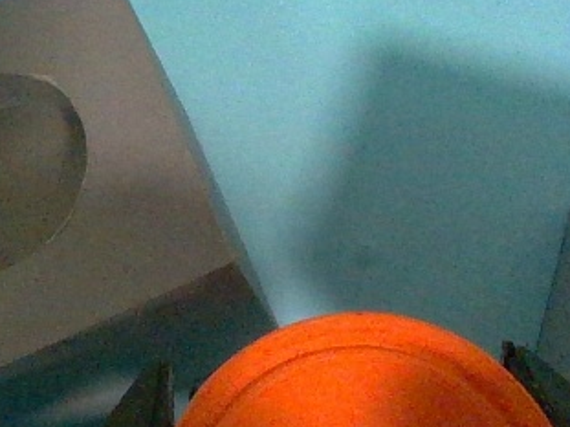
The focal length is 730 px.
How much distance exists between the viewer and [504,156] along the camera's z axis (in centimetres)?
23.8

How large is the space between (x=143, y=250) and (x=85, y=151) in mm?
33

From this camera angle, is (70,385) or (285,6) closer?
(70,385)

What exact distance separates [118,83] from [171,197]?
3.4cm

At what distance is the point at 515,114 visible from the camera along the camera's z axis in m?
0.243

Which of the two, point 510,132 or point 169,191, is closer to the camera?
point 169,191

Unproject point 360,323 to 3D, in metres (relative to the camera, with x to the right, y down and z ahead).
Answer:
(0.009, 0.013, 0.086)

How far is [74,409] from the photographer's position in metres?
0.190

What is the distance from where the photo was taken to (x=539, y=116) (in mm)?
241

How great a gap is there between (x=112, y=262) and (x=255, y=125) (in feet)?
0.371

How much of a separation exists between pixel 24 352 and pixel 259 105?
136 mm

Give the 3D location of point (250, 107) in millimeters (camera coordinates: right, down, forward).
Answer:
(-13, -37, 256)

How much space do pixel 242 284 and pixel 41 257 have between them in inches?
1.73

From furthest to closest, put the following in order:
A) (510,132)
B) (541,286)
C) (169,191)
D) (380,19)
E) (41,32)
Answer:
(380,19) > (510,132) > (541,286) > (41,32) > (169,191)

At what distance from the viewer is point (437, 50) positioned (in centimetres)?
25.5

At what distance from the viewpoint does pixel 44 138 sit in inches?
6.83

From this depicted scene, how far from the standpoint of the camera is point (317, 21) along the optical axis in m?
0.266

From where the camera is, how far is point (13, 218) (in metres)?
0.165

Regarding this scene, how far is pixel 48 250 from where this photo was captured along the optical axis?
0.155 m

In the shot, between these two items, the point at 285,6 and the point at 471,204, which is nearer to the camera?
the point at 471,204

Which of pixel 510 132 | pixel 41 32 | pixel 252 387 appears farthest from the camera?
pixel 510 132

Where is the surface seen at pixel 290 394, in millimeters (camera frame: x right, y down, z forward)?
(1, 21, 83)

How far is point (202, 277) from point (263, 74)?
5.06 inches
